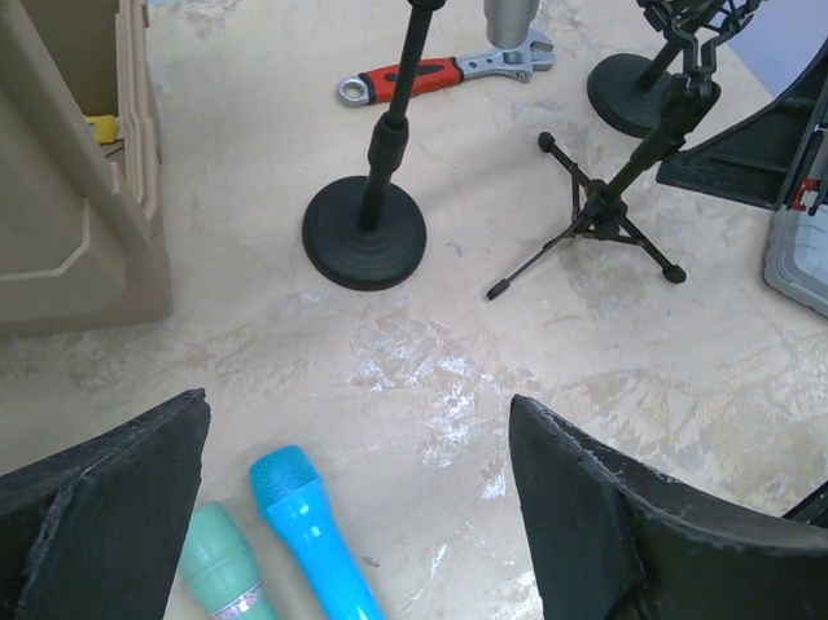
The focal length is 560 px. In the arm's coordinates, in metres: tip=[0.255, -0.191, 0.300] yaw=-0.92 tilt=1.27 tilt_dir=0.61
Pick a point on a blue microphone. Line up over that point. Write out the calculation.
Blue microphone: pixel (287, 483)
Spot straight below the gripper: (320, 501)
Gap right in the image ≈ -0.023 m
Gap up in the image ≈ 0.010 m
Image right, in the arm's axes = (cos(yaw), sin(yaw)) = (cos(-0.92), sin(-0.92)) = (0.606, -0.796)
Image up, in the arm's axes = (-sin(yaw), cos(yaw)) = (0.796, 0.606)
Move = gap right * image right + gap up * image up = -0.023 * (0.606, -0.796) + 0.010 * (0.796, 0.606) = (-0.006, 0.024) m
Target = tip + move = (0.255, -0.191) + (-0.006, 0.024) = (0.249, -0.167) m
Distance to move = sqrt((-0.006)^2 + 0.024^2) = 0.025 m
Lined up to begin with (within 0.02 m)? 0.025 >= 0.02, so no
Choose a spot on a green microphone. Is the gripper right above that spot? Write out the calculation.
Green microphone: pixel (218, 567)
Spot straight below the gripper: (320, 501)
Gap right in the image ≈ -0.062 m
Gap up in the image ≈ -0.041 m
Image right, in the arm's axes = (cos(yaw), sin(yaw)) = (cos(-0.92), sin(-0.92)) = (0.606, -0.796)
Image up, in the arm's axes = (-sin(yaw), cos(yaw)) = (0.796, 0.606)
Move = gap right * image right + gap up * image up = -0.062 * (0.606, -0.796) + (-0.041) * (0.796, 0.606) = (-0.070, 0.025) m
Target = tip + move = (0.255, -0.191) + (-0.070, 0.025) = (0.185, -0.166) m
Distance to move = sqrt((-0.070)^2 + 0.025^2) = 0.074 m
Lined up (within 0.02 m)? 0.074 >= 0.02, so no
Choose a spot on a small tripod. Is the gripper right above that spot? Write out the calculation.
Small tripod: pixel (600, 219)
Spot straight below the gripper: (320, 501)
Gap right in the image ≈ 0.235 m
Gap up in the image ≈ 0.243 m
Image right, in the arm's axes = (cos(yaw), sin(yaw)) = (cos(-0.92), sin(-0.92)) = (0.606, -0.796)
Image up, in the arm's axes = (-sin(yaw), cos(yaw)) = (0.796, 0.606)
Move = gap right * image right + gap up * image up = 0.235 * (0.606, -0.796) + 0.243 * (0.796, 0.606) = (0.336, -0.040) m
Target = tip + move = (0.255, -0.191) + (0.336, -0.040) = (0.591, -0.231) m
Distance to move = sqrt(0.336^2 + (-0.040)^2) = 0.338 m
Lined up (within 0.02 m)? 0.338 >= 0.02, so no
